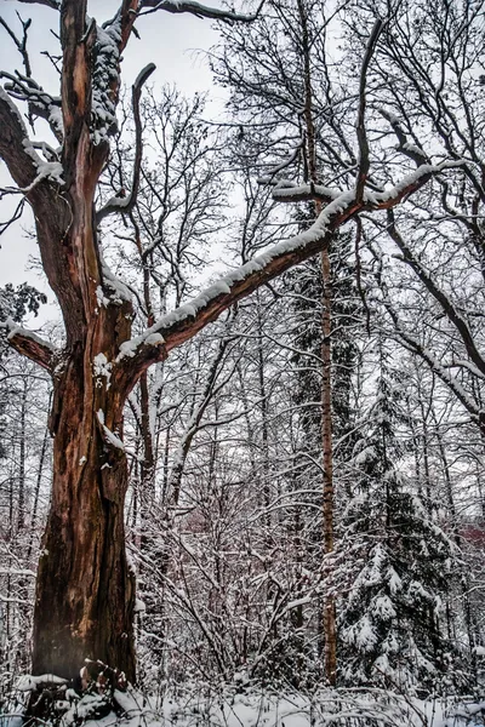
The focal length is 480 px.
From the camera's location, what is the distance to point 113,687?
3.34 meters

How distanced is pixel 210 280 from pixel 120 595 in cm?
978

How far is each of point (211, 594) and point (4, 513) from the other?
12.6 metres

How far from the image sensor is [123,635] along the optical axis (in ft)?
11.7

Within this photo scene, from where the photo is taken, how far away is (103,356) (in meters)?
3.89

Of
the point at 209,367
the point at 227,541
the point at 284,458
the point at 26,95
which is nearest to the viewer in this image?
the point at 26,95

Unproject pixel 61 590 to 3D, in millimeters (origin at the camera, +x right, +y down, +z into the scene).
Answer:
(-1275, 1599, 3373)

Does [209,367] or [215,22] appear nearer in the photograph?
[215,22]

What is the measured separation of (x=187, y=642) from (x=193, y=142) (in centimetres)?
991

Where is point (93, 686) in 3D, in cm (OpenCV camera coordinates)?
(-100, 218, 324)

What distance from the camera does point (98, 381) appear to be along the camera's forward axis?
3.81 m

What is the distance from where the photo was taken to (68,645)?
326cm

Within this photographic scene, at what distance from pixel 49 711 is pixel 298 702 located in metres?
1.77

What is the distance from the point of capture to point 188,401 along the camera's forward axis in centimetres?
1221

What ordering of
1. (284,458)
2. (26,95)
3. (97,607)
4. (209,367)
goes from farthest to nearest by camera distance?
(209,367)
(284,458)
(26,95)
(97,607)

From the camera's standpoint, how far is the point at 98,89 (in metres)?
4.20

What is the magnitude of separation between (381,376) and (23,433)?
36.5 feet

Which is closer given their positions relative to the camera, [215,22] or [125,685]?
[125,685]

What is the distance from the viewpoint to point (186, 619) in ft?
16.2

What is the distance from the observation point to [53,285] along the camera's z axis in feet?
13.0

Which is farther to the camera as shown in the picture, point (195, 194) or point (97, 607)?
point (195, 194)

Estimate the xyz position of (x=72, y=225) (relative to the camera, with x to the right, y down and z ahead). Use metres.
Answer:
(-1.37, -1.11, 3.85)

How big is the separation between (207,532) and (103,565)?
2.26 meters
